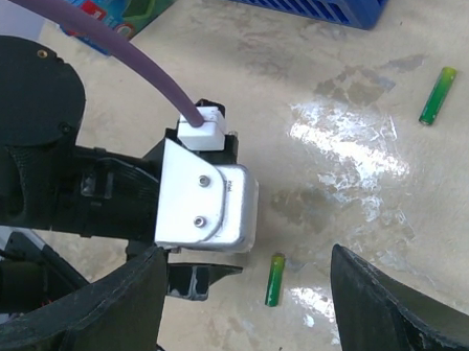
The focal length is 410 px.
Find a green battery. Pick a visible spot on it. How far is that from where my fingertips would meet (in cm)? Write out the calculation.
Where the fingertips would meet: at (246, 255), depth ≈ 14.9 cm
Green battery: at (447, 74), depth ≈ 30.0 cm
Ahead = object depth - fingertip depth = 30.0 - 14.9 = 15.1 cm
Right of the fingertips ≈ 14.7 cm
Down from the fingertips ≈ -11.5 cm
Straight-line distance = √(ahead² + right² + down²) = √(15.1² + 14.7² + (-11.5)²) = 24.0 cm
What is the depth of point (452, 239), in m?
0.290
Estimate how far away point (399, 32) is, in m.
0.333
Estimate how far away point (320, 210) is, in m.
0.347
